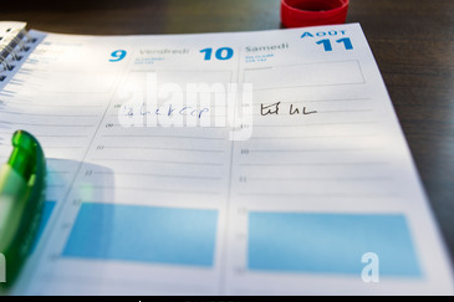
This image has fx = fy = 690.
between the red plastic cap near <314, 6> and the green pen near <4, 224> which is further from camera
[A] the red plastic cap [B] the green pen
A

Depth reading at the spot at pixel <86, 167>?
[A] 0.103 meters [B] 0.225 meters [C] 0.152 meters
B

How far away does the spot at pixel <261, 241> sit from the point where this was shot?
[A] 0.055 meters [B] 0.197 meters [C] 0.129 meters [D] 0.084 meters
B

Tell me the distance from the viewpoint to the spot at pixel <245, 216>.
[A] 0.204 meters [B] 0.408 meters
A

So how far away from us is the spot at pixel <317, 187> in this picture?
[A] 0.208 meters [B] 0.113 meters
A

